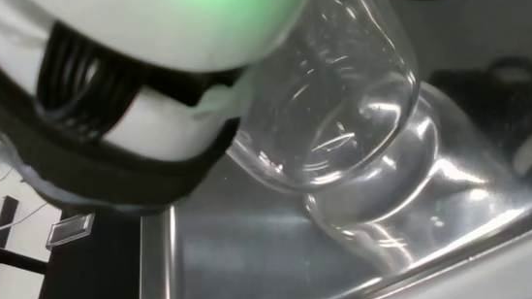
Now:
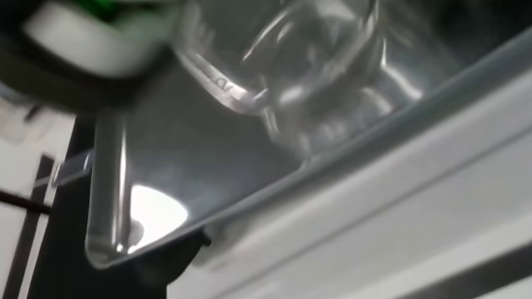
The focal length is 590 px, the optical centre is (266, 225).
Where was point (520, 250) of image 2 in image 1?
out of view
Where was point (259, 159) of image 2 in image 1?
[340, 258]
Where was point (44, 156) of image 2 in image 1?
[7, 199]
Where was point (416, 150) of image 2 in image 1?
[526, 257]
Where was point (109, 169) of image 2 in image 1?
[155, 256]
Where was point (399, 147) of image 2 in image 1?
[505, 251]
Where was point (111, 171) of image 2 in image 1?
[158, 258]
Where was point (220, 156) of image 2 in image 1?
[290, 250]
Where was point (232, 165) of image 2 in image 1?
[306, 261]
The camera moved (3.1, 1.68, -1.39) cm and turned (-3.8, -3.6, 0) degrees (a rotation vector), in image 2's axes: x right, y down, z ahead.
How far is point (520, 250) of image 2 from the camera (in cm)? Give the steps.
Match in image 1: out of view, so can't triangulate
Estimated depth: about 12.5 cm
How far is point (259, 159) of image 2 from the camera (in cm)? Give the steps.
Match in image 1: (340, 258)
Lens distortion: small
Corrected for the turn = (340, 258) rotated by (3.8, 3.6, 0) degrees = (378, 219)
Parallax in x = 378 - 259 = 119 px
Pixels from centre = 378 - 266 = 112 px
Depth = (focal length * move right - pixels from centre * move ahead) / parallax = (590 * 3.1 - 112 * (-1.39)) / 119 = (1829 - (-155.68)) / 119 = 1984.68 / 119 = 16.7 cm
